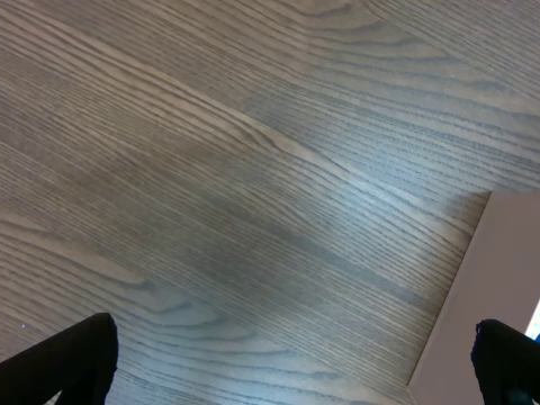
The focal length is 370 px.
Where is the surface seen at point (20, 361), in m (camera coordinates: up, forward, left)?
(-0.029, 0.070, 0.046)

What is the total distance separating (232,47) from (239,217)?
5.53 inches

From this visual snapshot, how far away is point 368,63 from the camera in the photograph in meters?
0.298

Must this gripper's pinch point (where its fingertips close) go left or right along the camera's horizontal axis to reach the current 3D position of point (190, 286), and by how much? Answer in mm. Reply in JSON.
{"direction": "left", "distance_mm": 73}

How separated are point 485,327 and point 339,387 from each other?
0.257m

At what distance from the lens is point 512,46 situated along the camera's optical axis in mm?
290

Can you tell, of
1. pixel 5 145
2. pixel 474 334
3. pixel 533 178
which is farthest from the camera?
pixel 5 145

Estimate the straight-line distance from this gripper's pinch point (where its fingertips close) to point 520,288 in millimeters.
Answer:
190

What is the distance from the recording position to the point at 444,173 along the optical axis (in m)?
0.297

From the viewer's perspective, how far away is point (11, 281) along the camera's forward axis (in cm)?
32.3

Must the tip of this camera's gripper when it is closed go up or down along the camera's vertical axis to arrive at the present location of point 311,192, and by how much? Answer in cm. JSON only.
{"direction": "up", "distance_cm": 4.2}

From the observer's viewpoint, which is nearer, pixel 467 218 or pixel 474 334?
pixel 474 334

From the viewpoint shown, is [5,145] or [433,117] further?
[5,145]

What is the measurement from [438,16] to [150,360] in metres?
0.379

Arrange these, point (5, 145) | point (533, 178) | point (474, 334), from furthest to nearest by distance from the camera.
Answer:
1. point (5, 145)
2. point (533, 178)
3. point (474, 334)

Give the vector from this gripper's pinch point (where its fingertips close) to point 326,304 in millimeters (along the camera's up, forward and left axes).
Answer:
(-52, 212, -42)

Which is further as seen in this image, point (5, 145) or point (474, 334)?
point (5, 145)

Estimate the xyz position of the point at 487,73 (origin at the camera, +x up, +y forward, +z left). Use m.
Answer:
(0.108, 0.292, -0.183)

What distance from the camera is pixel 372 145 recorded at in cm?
30.0

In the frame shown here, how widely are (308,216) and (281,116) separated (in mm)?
86

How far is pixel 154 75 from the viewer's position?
309 mm

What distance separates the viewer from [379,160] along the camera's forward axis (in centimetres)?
30.0

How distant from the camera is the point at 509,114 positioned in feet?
0.956

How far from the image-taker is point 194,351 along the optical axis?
0.315m

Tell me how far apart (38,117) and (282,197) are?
21.3cm

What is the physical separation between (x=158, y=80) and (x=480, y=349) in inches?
11.73

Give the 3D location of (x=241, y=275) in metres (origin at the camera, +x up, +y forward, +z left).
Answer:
(-0.061, 0.310, 0.024)
